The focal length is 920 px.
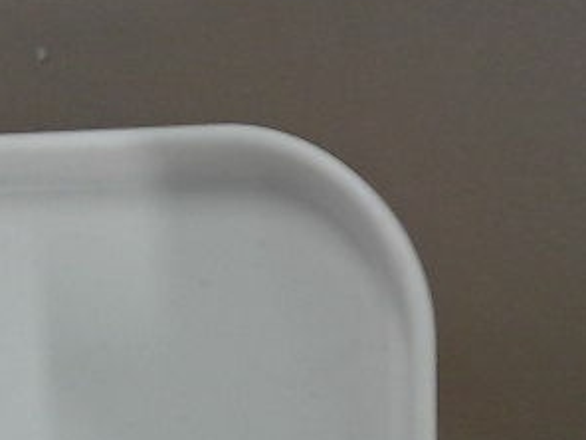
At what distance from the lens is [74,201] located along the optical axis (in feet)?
0.73

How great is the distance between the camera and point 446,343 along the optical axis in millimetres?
228

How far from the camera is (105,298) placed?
0.712 ft

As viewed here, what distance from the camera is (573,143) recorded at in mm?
217

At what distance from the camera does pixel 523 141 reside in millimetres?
222

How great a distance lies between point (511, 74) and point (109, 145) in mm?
99

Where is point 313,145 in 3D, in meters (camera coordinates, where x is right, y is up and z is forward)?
(0.006, 0.019, 0.240)

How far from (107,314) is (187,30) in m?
0.09

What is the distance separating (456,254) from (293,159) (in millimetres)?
47

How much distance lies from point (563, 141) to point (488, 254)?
3.3 cm

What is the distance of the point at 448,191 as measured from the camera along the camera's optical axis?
0.749 ft

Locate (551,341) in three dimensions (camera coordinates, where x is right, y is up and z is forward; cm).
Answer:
(6.3, -3.0, 21.8)

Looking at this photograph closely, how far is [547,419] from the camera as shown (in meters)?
0.22

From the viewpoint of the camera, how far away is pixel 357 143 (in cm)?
23.7

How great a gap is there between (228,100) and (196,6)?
1.08 inches

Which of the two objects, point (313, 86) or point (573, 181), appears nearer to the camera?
point (573, 181)

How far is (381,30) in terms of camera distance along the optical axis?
23.5 centimetres

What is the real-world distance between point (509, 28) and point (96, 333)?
123 mm

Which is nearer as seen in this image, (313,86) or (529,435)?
(529,435)

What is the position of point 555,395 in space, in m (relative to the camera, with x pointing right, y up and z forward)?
(0.064, -0.043, 0.218)
